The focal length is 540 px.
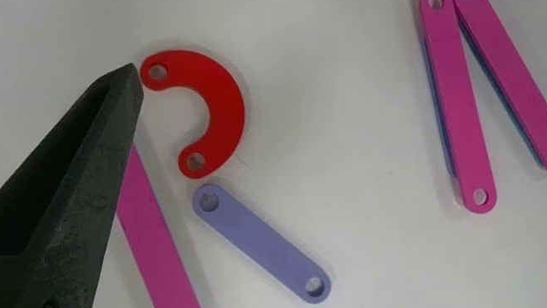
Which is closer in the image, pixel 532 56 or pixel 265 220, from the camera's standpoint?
pixel 265 220

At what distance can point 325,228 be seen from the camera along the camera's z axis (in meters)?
0.296

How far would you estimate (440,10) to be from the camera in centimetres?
29.5

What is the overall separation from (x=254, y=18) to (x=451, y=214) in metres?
0.157

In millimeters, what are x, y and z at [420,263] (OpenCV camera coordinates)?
(82, 61, 301)

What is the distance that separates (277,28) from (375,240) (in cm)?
12.9

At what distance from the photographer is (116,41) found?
11.22 inches

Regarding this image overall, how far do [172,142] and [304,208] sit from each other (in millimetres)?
78

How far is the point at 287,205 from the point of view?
0.294 m

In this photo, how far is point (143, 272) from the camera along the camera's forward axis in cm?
27.3

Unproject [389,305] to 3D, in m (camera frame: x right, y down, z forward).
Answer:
(0.064, 0.082, 0.298)

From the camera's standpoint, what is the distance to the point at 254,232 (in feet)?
0.941

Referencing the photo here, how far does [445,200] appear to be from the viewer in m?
0.304

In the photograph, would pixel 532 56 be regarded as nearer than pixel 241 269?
No

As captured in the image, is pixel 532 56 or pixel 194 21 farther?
pixel 532 56

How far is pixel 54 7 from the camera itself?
282 mm

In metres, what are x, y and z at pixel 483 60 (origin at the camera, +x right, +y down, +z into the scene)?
(0.123, -0.054, 0.304)

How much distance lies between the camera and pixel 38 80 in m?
0.280

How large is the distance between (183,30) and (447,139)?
0.517ft

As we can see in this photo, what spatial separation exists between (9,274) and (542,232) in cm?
30.5

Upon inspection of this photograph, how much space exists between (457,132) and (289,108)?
0.310 ft
